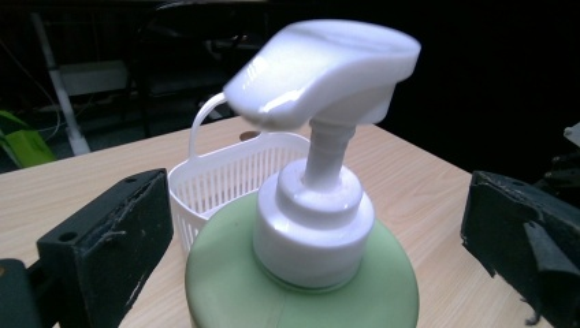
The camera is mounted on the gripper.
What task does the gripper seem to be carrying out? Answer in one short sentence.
The gripper seems to be reaching around a green pump bottle to grasp it.
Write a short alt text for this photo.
Pump bottle and white basket on a wooden table
which one closer to camera, the spot at (12,187) or the spot at (327,257)? Format: JSON
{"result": "spot at (327,257)"}
How much is the distance from the bottle at pixel (301,293) to the spot at (106,287), in centimetres? Format: JSON
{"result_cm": 5.2}
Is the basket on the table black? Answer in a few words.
No, it's white.
Estimate the extra distance from the camera to the spot at (26,115) compared with the bottle at pixel (301,293). (Unit: centimetres) Format: JSON
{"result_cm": 157.3}
Distance from camera: which is greater, the spot at (106,287) or the spot at (194,123)? Format: JSON
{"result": "spot at (194,123)"}
